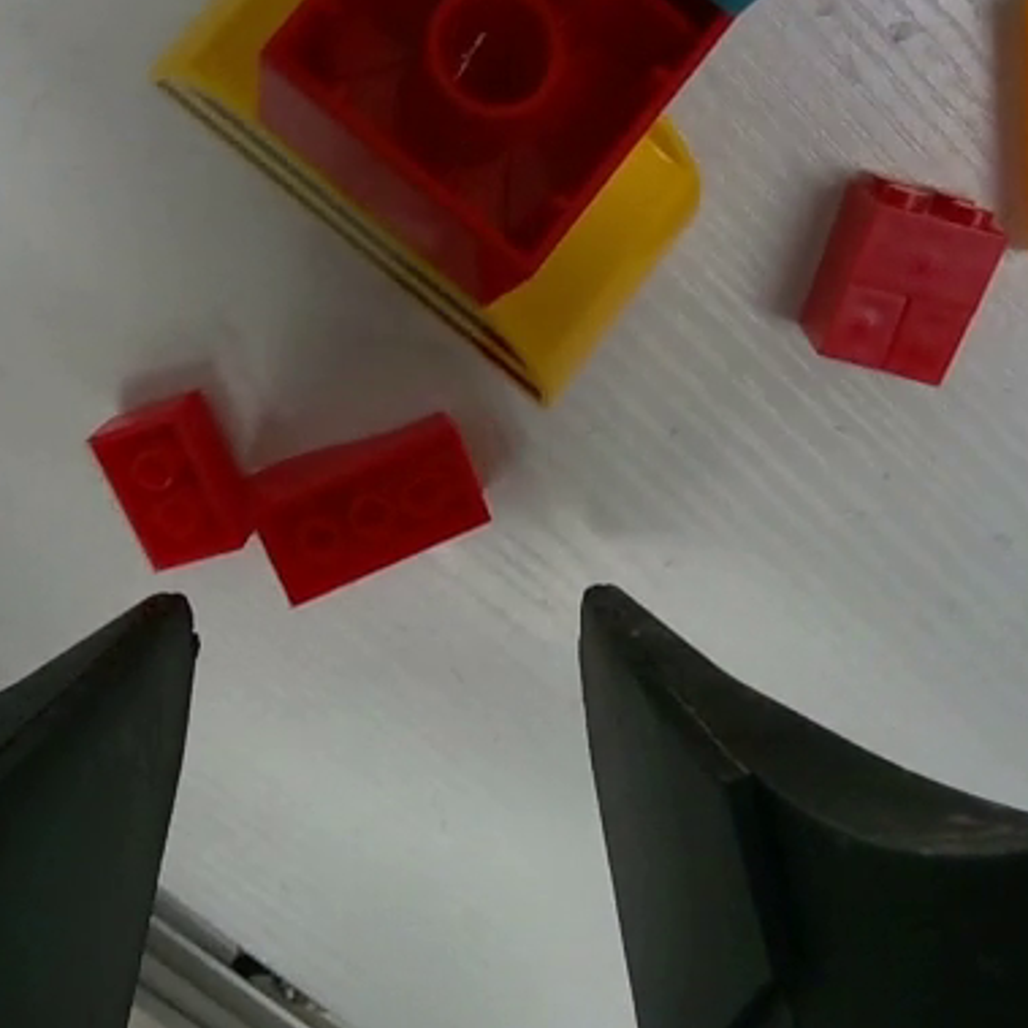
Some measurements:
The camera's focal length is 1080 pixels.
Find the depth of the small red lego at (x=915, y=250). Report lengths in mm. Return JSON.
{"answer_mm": 125}
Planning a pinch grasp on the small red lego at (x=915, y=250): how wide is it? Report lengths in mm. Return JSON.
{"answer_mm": 19}
